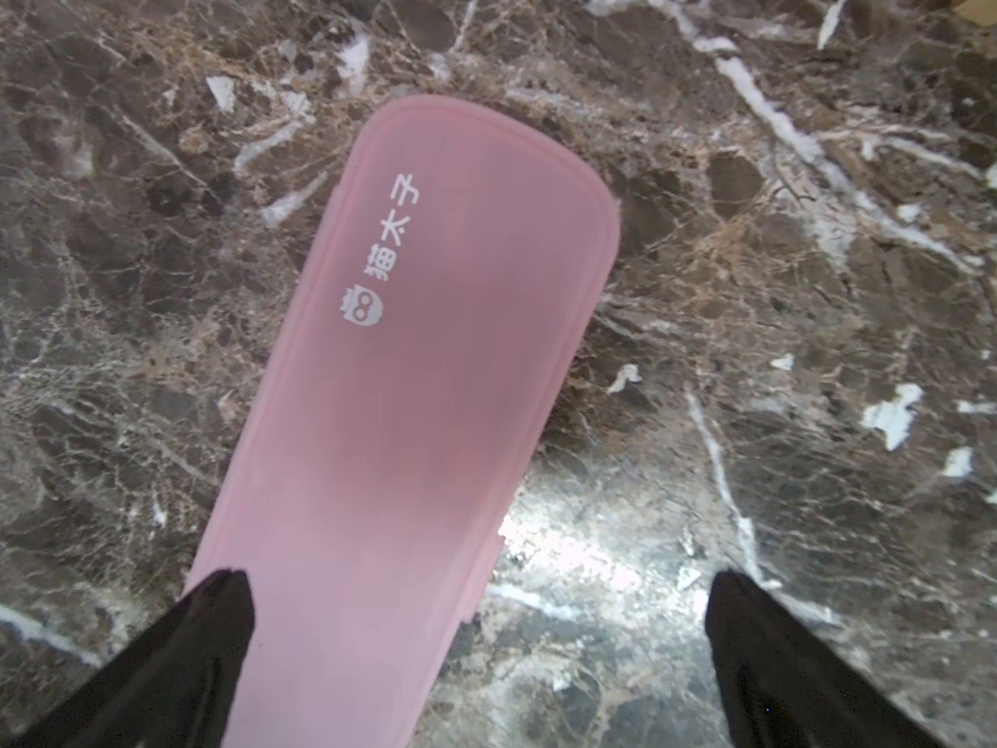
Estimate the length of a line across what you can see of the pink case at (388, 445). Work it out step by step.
Physical size ~ 7.3 cm
Edges: (256, 394), (514, 495)
Size in the image = sqrt((514 - 256)**2 + (495 - 394)**2) = 277 px
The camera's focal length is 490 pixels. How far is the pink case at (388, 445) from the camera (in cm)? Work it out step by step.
Depth = focal length * physical size / size in the image = 490 * 7.3 / 277 = 12.9 cm
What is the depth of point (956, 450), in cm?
14.5
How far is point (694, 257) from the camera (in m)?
0.143
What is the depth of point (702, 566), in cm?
14.9
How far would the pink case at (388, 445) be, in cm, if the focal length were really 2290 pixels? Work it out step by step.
Depth = focal length * physical size / size in the image = 2290 * 7.3 / 277 = 60.4 cm
